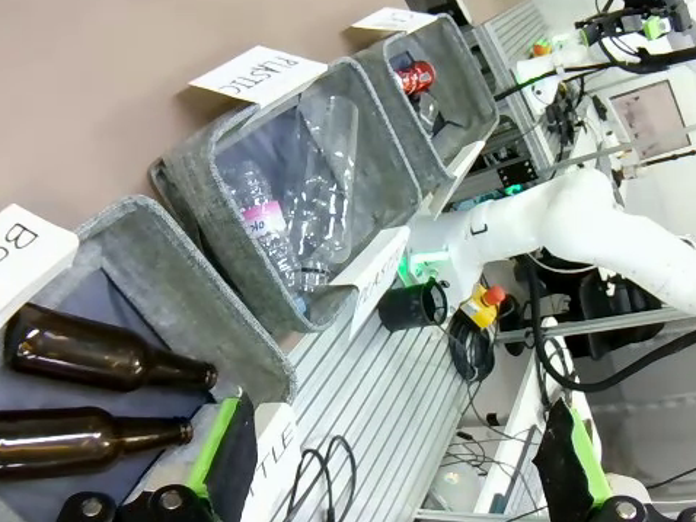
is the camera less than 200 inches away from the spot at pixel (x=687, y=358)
yes

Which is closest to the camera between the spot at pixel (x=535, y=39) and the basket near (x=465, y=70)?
basket near (x=465, y=70)

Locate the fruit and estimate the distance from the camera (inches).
not found

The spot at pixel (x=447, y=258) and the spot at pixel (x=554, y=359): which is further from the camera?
spot at pixel (x=554, y=359)

